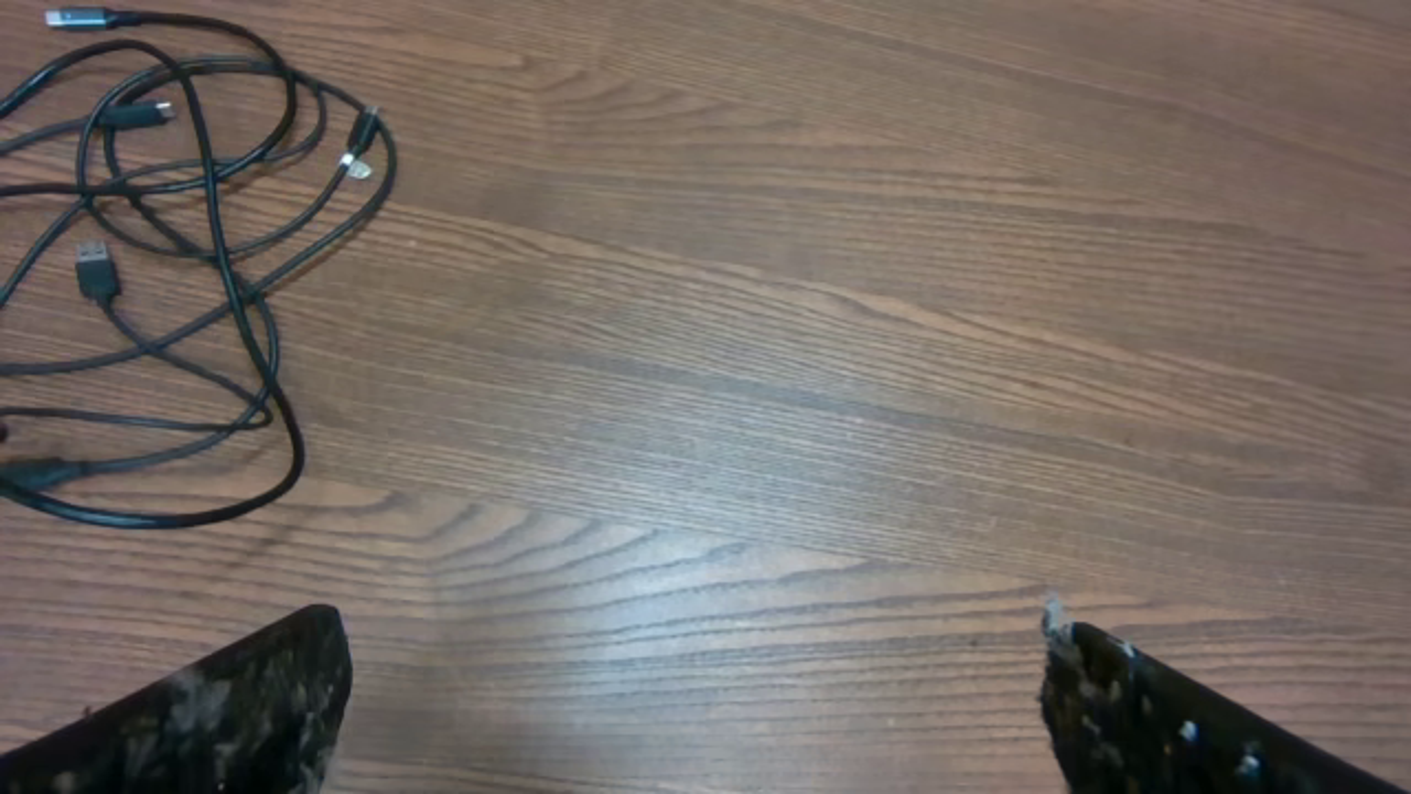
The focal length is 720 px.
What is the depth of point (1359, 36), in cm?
63.1
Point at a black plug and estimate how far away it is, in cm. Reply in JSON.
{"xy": [95, 265], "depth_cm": 35.1}
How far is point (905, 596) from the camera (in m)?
0.392
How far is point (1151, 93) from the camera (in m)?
0.556
